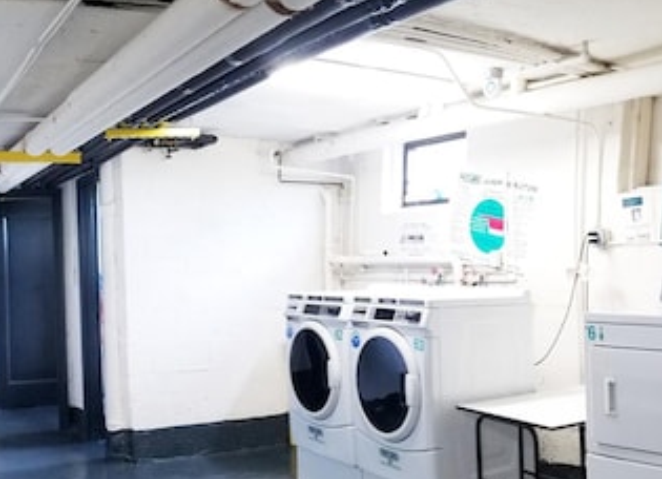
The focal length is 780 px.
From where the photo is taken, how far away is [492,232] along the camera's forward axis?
4644 mm

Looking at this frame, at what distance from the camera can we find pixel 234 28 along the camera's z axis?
237 centimetres

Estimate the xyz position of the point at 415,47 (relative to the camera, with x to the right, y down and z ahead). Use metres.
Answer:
(0.37, -0.85, 3.51)

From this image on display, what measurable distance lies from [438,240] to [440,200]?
30 centimetres

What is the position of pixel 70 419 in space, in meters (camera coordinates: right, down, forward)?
(-2.35, 1.62, 7.03)

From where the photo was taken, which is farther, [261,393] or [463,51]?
[261,393]

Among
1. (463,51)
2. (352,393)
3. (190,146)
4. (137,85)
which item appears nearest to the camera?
(137,85)

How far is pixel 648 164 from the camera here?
4096 mm

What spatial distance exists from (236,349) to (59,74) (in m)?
2.79

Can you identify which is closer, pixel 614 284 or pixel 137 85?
pixel 137 85

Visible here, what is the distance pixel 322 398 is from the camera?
457cm

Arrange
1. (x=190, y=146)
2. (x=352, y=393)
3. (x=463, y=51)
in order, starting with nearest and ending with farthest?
(x=463, y=51)
(x=352, y=393)
(x=190, y=146)

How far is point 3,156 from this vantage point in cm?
499

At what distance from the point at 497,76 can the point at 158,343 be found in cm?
321

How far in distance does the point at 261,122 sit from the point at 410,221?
50.4 inches

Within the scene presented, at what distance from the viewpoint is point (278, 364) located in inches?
245

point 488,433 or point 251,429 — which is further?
point 251,429

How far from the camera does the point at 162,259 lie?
5.85 metres

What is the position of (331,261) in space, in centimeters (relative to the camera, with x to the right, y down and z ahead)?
(0, 18, 629)

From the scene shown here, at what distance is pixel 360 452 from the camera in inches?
166

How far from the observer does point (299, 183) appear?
6.36 meters

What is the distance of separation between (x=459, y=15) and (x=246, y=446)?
3982 millimetres

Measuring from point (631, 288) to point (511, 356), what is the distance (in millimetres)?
743
